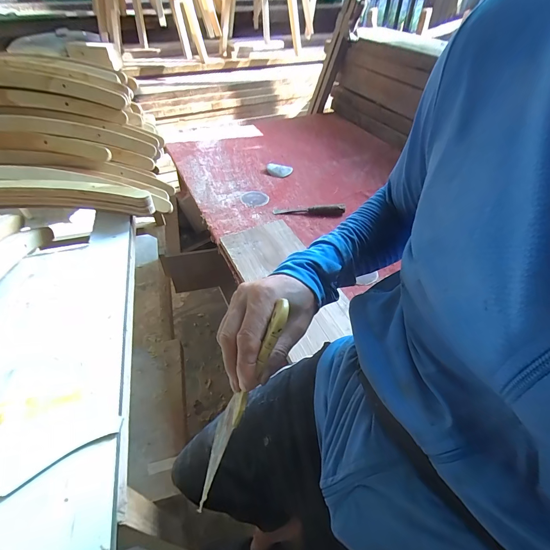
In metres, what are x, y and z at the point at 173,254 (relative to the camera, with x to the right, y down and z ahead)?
(-0.364, -0.074, 1.096)

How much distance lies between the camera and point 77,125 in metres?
0.859

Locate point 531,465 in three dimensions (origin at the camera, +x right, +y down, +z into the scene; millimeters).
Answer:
(165, 123, 196)

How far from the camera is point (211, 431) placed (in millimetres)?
521

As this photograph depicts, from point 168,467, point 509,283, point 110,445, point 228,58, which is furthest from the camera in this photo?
point 228,58

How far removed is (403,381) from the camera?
26.4 centimetres

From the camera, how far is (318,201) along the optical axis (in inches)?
40.53

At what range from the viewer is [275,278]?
31.3 cm

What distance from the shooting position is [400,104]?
1.457 m

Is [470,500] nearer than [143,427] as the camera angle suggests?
Yes

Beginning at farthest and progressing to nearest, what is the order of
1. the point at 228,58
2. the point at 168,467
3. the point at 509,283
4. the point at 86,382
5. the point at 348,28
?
the point at 228,58
the point at 348,28
the point at 168,467
the point at 86,382
the point at 509,283

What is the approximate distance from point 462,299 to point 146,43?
2677 millimetres

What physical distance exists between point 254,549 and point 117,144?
121.0 centimetres

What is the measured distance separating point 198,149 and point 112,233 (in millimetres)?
690

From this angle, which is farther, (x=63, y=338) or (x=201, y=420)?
(x=201, y=420)

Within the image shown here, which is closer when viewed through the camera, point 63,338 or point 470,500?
point 470,500

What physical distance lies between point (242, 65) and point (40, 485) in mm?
2849

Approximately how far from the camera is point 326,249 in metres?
0.369

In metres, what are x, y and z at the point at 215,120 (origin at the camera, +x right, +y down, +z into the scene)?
(-0.392, -1.027, 2.022)

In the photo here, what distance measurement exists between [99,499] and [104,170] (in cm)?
78.4

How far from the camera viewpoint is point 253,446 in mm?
437

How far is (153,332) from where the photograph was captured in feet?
4.890

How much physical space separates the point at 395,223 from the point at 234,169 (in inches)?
35.81
